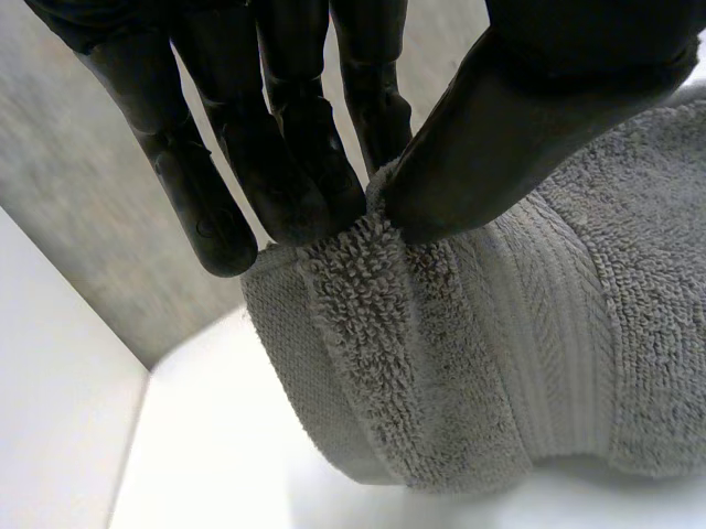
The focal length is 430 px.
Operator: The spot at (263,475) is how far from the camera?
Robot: Roughly 34.4 cm from the viewpoint.
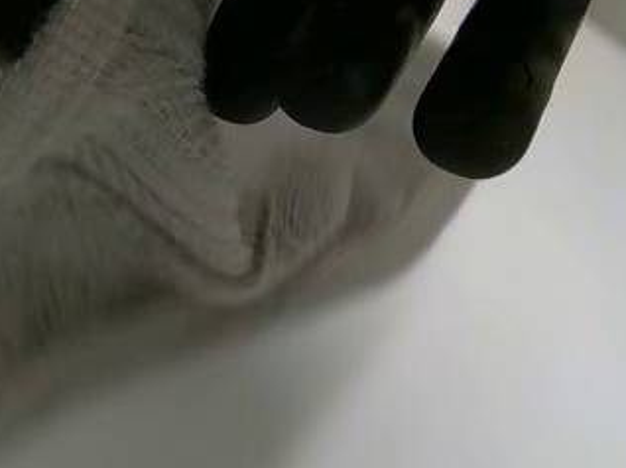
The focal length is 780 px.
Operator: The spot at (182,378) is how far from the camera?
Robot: Roughly 20.7 cm from the viewpoint.
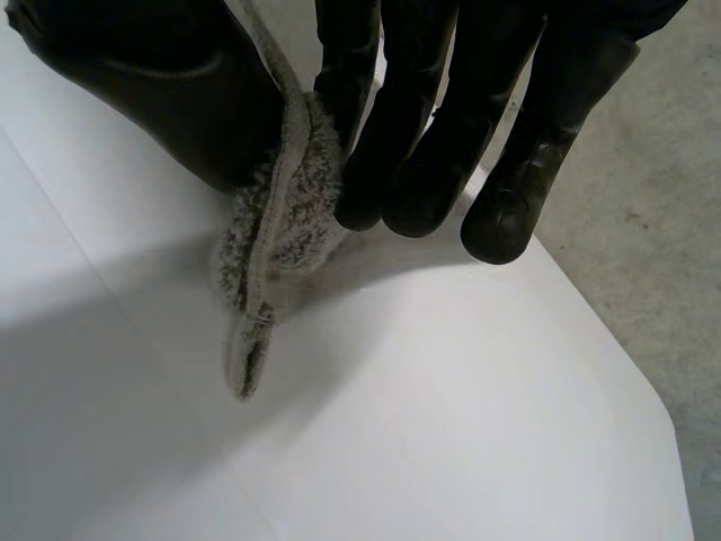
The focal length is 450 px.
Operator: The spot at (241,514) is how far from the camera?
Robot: Roughly 14.9 cm from the viewpoint.
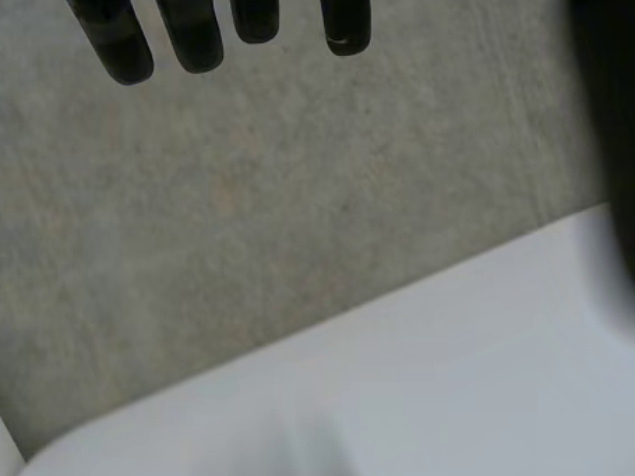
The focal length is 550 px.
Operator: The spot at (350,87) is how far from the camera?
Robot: Roughly 52.5 cm from the viewpoint.
